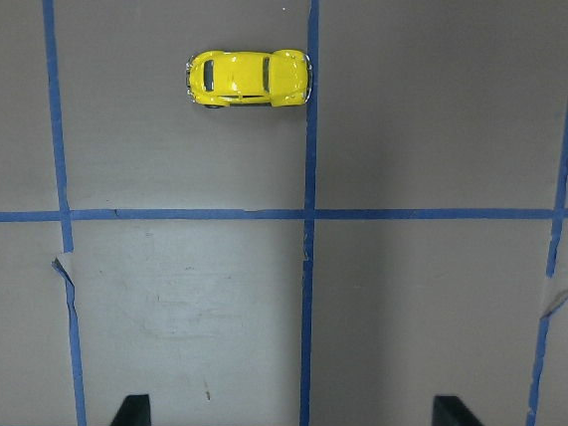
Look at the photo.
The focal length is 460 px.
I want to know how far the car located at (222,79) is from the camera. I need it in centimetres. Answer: roughly 40.4 centimeters
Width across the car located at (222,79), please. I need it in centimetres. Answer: roughly 4.4 centimeters
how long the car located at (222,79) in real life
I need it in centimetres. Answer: roughly 11.3 centimeters
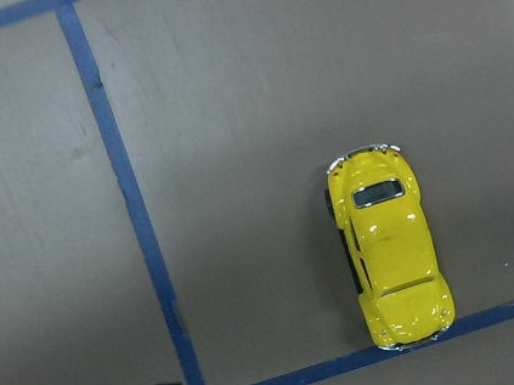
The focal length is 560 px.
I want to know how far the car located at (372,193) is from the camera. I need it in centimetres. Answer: roughly 27.6 centimeters
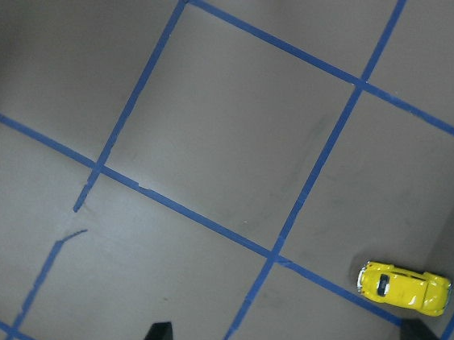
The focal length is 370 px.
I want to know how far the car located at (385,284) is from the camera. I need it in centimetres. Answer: roughly 43.9 centimeters
